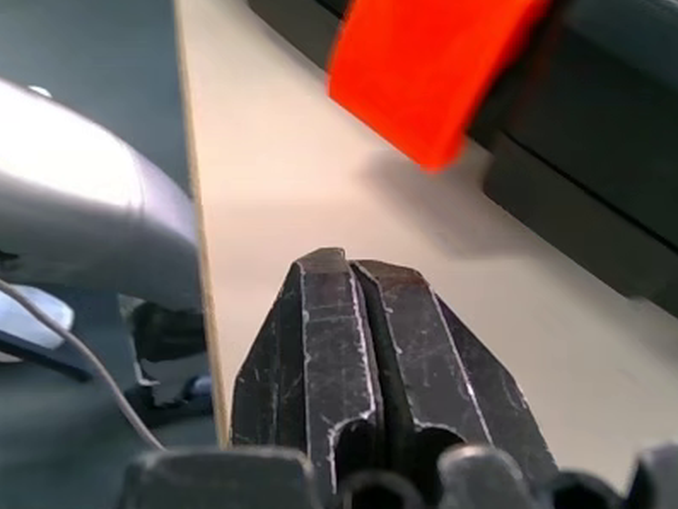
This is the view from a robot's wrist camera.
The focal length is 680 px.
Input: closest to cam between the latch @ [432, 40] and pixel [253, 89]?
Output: The latch @ [432, 40]
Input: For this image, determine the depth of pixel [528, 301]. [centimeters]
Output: 14.6 centimeters
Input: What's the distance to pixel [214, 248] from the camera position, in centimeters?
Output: 15.0 centimeters
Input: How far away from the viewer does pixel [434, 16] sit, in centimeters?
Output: 11.9 centimeters
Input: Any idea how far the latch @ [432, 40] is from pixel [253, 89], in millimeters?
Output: 64 millimeters
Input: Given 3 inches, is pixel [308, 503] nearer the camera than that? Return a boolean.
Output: True
